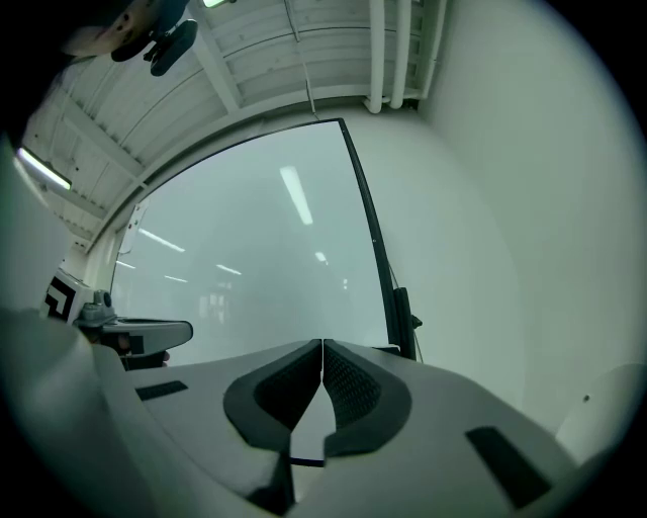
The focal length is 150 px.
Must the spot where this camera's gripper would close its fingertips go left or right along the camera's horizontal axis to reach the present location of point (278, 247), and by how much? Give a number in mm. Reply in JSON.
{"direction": "left", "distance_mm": 85}

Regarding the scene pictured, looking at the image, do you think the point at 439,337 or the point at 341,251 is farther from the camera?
the point at 439,337

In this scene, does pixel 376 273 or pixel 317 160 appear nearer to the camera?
pixel 376 273

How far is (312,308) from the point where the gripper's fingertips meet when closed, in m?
0.151

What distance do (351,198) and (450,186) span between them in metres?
0.716

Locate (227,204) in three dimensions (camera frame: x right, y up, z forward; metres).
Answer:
(-0.260, 0.157, 0.361)

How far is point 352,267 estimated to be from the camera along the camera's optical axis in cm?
26.7

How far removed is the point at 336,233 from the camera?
0.958 feet

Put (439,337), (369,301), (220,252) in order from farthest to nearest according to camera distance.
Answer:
(439,337) → (220,252) → (369,301)

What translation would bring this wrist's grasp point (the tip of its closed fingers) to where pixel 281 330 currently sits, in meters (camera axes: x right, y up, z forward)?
(-0.067, -0.065, 0.143)

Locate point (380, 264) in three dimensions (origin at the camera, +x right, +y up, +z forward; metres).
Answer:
(0.099, -0.003, 0.259)

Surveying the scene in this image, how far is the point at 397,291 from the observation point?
0.769 feet

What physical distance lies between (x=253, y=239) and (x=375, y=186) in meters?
0.586

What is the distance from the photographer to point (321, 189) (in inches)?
13.04

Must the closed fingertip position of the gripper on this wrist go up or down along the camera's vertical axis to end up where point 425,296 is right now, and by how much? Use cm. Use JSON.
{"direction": "down", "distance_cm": 7.4}

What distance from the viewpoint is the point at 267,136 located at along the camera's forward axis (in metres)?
0.449

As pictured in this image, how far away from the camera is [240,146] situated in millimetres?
456

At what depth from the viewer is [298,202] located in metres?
0.328

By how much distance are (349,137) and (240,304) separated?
1.756 feet

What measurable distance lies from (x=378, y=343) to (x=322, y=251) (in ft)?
0.609

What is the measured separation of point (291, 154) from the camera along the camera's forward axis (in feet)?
1.281

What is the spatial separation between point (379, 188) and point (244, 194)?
56.0 centimetres

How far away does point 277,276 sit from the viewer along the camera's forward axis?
11.04 inches

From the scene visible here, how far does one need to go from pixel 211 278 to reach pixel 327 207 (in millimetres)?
300

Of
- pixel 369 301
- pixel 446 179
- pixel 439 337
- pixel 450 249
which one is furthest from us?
pixel 446 179

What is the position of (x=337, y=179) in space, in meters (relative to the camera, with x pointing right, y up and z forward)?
(0.031, 0.197, 0.336)

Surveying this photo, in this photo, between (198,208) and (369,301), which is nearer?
(369,301)
